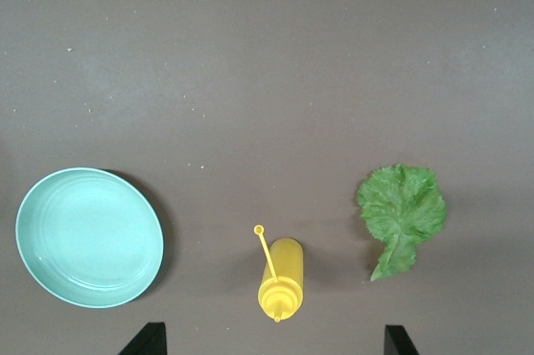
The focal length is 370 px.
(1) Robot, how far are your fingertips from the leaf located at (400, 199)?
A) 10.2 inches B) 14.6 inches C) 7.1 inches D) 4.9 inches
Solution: B
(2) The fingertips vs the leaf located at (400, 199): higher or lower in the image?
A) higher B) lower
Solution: B
